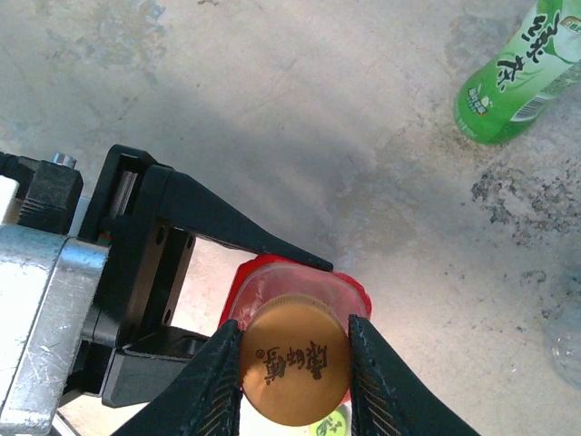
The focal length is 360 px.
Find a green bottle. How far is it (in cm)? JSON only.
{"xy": [503, 99], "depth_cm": 26.6}
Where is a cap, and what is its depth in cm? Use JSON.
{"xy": [295, 350], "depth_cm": 8.6}
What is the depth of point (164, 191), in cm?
13.8
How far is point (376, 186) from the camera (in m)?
0.325
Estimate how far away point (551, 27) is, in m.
0.206
